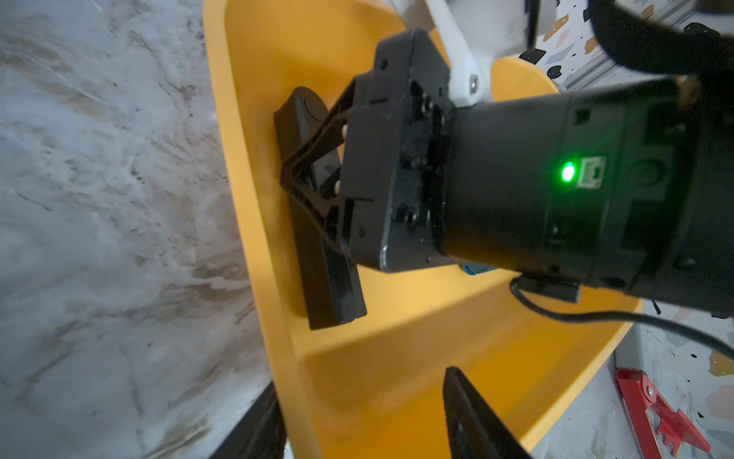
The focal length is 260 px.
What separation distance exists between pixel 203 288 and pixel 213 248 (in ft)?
0.070

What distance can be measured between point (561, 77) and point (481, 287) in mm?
578

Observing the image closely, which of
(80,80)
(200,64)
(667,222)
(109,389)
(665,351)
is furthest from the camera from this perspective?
(665,351)

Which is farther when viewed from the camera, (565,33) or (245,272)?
(565,33)

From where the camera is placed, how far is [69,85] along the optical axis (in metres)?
0.133

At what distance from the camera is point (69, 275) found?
0.114 metres

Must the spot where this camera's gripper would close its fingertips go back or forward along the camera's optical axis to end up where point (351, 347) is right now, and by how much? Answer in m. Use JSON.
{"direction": "forward", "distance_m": 0.063}

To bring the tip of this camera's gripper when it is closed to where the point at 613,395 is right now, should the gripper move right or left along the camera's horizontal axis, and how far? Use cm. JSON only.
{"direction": "right", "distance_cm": 29.5}

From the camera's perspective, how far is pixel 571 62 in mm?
515

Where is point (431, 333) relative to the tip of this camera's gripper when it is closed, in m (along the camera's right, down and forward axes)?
(0.051, 0.015, 0.095)

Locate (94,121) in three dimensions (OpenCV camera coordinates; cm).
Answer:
(-14.0, -5.8, 13.4)

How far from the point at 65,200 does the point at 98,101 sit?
0.054m

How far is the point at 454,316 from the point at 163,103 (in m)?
0.240

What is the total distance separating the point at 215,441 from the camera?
122 mm

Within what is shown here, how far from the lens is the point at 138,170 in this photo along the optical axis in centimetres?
13.7

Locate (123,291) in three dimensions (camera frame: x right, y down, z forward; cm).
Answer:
(-11.3, 2.3, 12.2)

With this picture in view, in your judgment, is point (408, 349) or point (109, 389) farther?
point (408, 349)

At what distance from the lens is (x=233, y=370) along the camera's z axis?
13.3 centimetres

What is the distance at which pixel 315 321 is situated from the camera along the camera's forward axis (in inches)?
5.39

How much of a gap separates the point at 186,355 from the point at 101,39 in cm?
17.2

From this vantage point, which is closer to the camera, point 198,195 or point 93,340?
point 93,340

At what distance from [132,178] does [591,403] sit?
0.438m

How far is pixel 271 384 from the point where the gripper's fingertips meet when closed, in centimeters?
3.2

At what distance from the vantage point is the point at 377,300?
176 millimetres

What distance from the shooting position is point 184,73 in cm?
16.3

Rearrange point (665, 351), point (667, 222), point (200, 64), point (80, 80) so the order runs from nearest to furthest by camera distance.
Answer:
point (667, 222) < point (80, 80) < point (200, 64) < point (665, 351)

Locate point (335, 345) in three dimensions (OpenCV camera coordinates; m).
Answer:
(-0.016, 0.060, 0.155)
